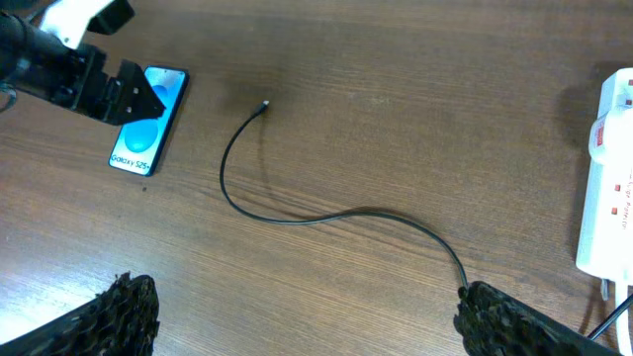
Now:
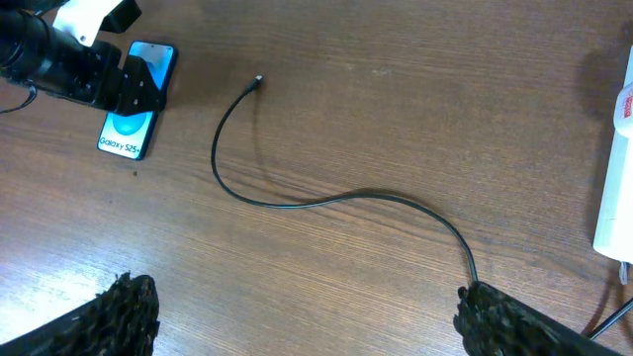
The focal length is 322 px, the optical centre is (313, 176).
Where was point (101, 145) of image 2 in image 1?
[112, 162]
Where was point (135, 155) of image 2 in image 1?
[145, 172]
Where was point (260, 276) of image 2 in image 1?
[262, 290]
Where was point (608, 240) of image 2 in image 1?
[589, 258]
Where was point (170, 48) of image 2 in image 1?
[182, 73]
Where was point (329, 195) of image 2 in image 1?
[330, 212]
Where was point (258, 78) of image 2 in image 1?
[265, 103]
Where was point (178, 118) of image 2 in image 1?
[188, 137]
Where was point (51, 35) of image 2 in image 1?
moved
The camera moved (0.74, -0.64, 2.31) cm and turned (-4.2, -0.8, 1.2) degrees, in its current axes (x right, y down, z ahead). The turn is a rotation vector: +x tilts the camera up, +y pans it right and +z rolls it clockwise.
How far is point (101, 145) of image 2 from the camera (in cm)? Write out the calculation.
In image 1: (112, 162)
Lens distortion: small
With the camera's turn undone = (112, 162) rotated by (4.2, 0.8, -1.2) degrees = (117, 143)
Parallax in x = 117 - 101 = 16 px
Pixels from centre = 117 - 313 = -196 px
Depth = (focal length * move right - pixels from centre * move ahead) / parallax = (322 * 0.74 - (-196) * 2.31) / 16 = (238.28 - (-452.76)) / 16 = 691.04 / 16 = 43.2 cm
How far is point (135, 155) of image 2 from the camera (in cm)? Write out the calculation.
In image 1: (145, 172)
Lens distortion: small
With the camera's turn undone = (145, 172) rotated by (4.2, 0.8, -1.2) degrees = (150, 152)
Parallax in x = 150 - 135 = 15 px
Pixels from centre = 150 - 313 = -163 px
Depth = (focal length * move right - pixels from centre * move ahead) / parallax = (322 * 0.74 - (-163) * 2.31) / 15 = (238.28 - (-376.53)) / 15 = 614.81 / 15 = 41.0 cm
